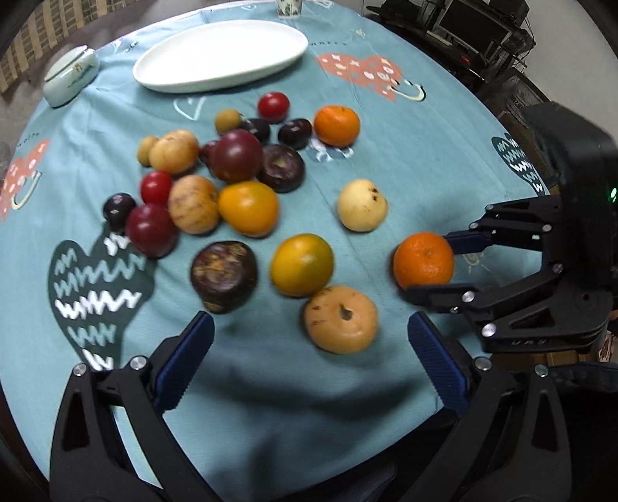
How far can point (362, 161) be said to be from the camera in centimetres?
21.2

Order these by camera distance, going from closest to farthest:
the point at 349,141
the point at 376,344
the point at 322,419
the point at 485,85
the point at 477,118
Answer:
the point at 322,419
the point at 376,344
the point at 349,141
the point at 477,118
the point at 485,85

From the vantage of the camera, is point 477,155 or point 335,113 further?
point 477,155

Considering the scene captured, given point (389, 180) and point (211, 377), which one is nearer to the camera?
point (211, 377)

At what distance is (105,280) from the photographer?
134mm

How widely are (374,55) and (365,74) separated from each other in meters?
0.094

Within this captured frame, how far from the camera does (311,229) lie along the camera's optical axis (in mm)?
178

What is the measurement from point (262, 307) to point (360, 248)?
0.083 metres

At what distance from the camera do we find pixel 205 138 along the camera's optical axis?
194 mm

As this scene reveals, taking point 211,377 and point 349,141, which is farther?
point 349,141

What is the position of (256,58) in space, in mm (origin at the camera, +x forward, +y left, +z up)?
(250, 74, 267)

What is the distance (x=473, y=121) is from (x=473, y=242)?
28.6cm

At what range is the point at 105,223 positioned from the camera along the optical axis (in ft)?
0.489

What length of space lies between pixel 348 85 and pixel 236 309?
29.1 cm

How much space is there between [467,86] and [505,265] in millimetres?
1059

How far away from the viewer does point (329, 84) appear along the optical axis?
0.250 metres

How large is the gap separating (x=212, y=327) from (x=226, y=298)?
31 millimetres

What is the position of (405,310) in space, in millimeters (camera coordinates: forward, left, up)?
(164, -71, -44)

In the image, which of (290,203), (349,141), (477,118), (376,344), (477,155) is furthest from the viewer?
(477,118)

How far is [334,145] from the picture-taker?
0.210 m

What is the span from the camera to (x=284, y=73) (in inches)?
9.57

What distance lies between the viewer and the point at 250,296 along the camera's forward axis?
0.148 m

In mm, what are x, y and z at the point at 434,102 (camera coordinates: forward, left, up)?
(282, -194, 228)
